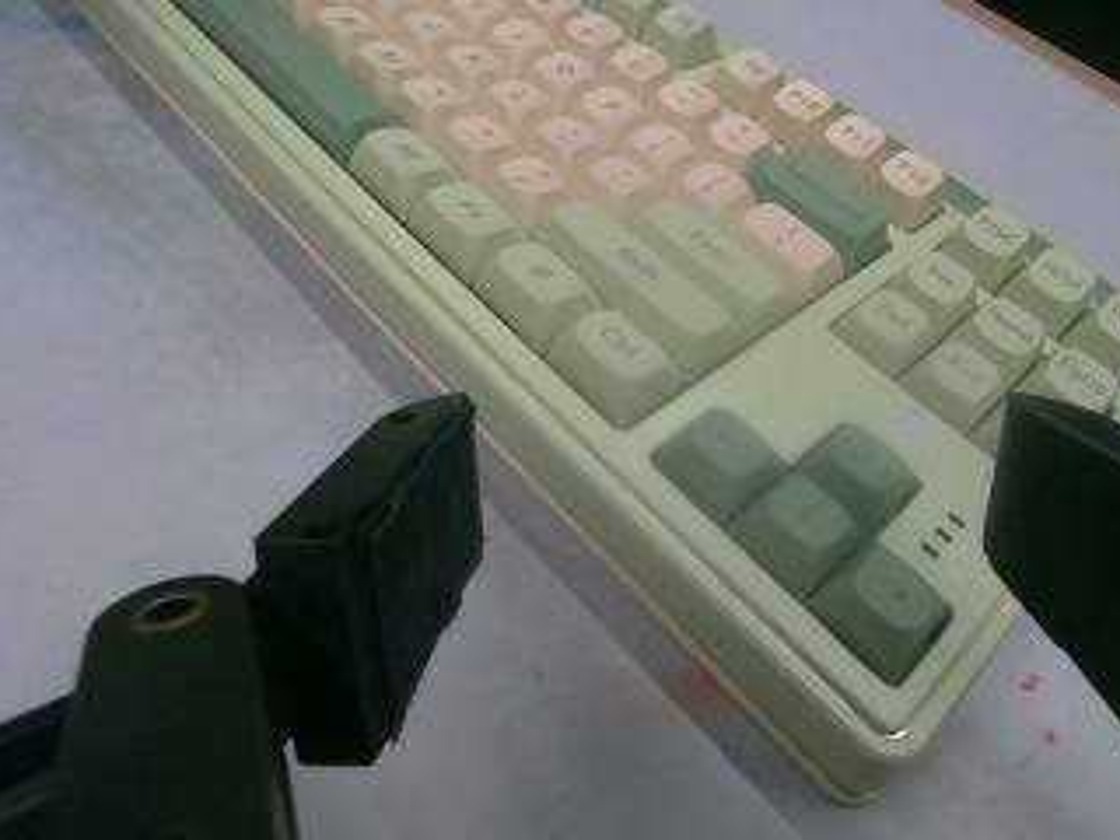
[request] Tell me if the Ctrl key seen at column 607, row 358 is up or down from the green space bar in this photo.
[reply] Down.
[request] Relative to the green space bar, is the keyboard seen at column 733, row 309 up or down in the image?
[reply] Down.
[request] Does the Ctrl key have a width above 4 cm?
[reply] No.
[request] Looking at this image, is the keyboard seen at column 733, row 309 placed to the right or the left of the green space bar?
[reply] Right.
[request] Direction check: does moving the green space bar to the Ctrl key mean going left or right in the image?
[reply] Right.
